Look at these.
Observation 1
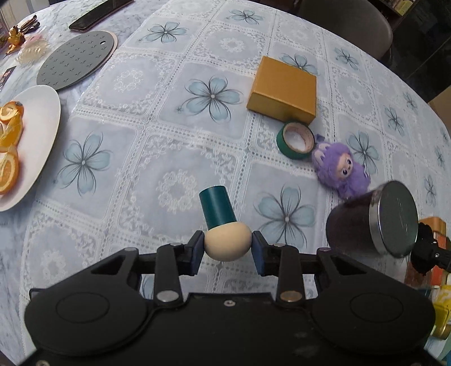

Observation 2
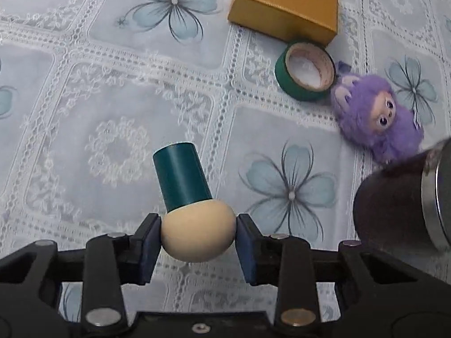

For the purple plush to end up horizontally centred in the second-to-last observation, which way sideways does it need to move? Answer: Left
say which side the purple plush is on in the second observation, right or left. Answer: Right
